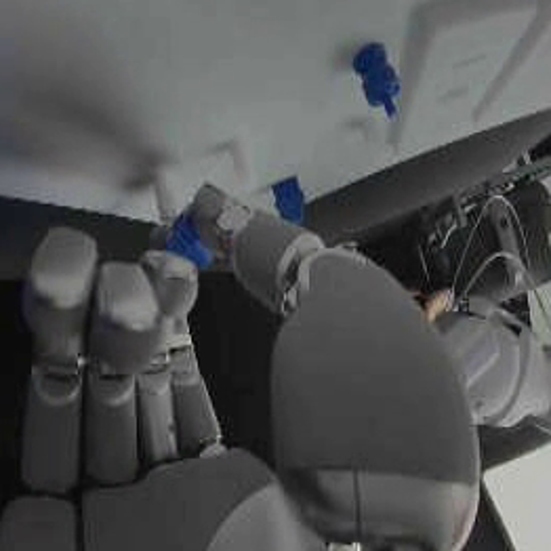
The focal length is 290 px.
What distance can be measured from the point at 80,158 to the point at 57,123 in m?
0.021

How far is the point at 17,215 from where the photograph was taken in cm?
10.1

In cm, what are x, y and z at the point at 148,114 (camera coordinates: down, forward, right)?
(-4.5, 8.4, -4.2)

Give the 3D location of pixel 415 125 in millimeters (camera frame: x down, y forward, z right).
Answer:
(-72, 156, 87)

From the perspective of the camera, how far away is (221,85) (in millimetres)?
86

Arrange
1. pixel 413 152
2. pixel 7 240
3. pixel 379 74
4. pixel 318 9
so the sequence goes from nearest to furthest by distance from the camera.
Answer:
pixel 318 9 → pixel 379 74 → pixel 7 240 → pixel 413 152

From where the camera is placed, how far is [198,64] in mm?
74

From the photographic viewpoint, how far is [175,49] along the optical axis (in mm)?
66

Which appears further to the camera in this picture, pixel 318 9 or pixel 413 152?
pixel 413 152

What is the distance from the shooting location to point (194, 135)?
107 mm

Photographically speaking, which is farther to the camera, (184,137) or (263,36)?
(184,137)

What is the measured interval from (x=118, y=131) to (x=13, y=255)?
0.124 m

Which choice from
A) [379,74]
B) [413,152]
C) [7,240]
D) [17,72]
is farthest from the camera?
[413,152]

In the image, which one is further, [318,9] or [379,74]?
[379,74]

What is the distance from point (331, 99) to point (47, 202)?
133mm

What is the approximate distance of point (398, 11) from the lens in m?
0.076

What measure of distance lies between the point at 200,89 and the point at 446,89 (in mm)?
118

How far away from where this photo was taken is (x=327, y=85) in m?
0.106

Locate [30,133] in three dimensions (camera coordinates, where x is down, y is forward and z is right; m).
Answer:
(-0.037, 0.063, -0.075)

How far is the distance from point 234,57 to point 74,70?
47 millimetres

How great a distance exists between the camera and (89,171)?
0.314ft

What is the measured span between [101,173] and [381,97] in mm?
113

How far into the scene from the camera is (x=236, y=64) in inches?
3.16
